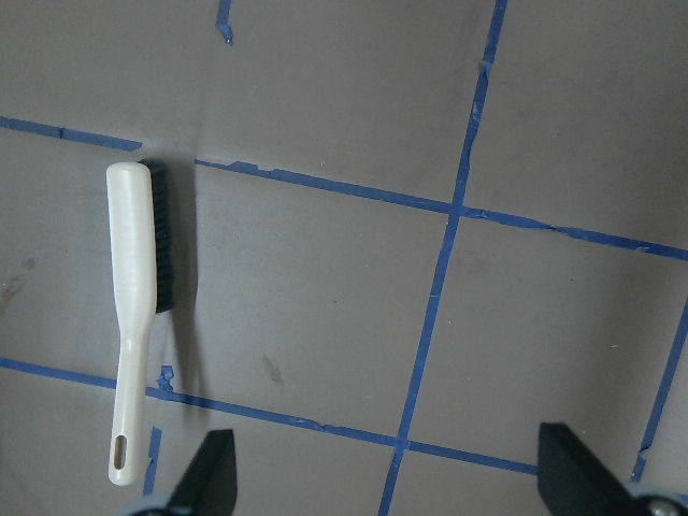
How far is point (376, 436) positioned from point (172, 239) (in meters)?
0.28

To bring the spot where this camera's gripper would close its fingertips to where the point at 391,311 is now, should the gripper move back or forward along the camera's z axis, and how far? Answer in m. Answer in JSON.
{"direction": "forward", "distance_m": 0.326}

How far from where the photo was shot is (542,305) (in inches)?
18.88

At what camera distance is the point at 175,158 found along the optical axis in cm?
47.3

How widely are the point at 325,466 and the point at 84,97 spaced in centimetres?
43.0

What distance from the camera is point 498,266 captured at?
47.6 centimetres

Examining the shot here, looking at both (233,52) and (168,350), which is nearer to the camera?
(233,52)

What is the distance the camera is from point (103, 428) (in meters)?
0.52

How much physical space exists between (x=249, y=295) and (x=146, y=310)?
9.5 cm

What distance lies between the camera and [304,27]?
1.478 feet

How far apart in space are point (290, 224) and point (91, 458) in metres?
0.33

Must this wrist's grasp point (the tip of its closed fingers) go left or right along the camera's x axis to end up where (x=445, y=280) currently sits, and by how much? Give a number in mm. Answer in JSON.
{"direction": "right", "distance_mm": 83}

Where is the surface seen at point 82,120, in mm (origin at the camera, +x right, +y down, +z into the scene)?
(-249, -129, 471)

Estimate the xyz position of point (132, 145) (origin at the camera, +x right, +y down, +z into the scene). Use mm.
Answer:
(-202, -106, 472)

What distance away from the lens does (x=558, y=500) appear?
0.13 metres

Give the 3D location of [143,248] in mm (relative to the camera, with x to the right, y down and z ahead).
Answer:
(-177, -8, 437)

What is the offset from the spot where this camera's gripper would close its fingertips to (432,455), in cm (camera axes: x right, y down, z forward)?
(7.6, 14.2, 34.6)

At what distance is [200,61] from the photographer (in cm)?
45.8

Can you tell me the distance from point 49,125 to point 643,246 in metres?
0.57

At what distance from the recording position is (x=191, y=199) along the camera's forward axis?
18.81 inches

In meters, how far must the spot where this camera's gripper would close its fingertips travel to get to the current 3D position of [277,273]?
0.34

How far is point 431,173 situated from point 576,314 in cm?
19.5

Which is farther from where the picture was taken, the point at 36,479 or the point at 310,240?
the point at 36,479

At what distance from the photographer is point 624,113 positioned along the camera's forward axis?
17.74 inches
